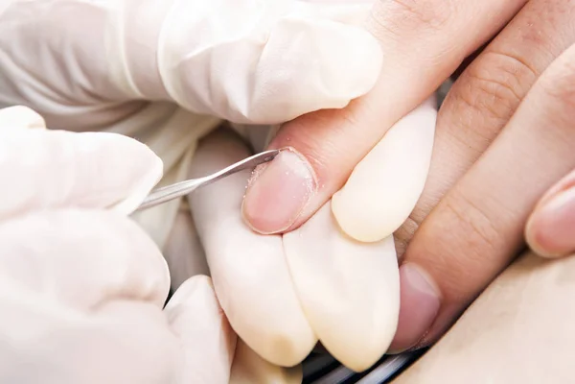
Report the depth value at the metal cuticle tool. [centimeters] Reply in plain English.
=> Seen from the camera, the metal cuticle tool lies at a depth of 13.1 cm.
